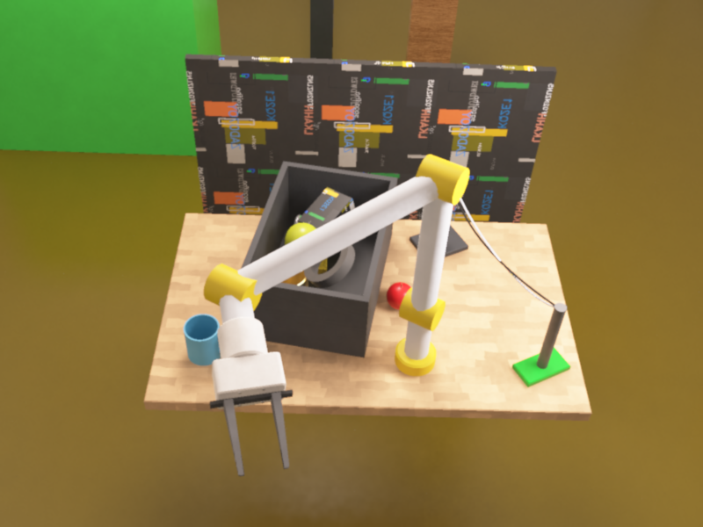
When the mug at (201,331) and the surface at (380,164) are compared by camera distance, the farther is the surface at (380,164).
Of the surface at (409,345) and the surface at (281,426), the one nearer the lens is the surface at (281,426).
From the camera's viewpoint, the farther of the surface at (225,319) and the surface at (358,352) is the surface at (358,352).
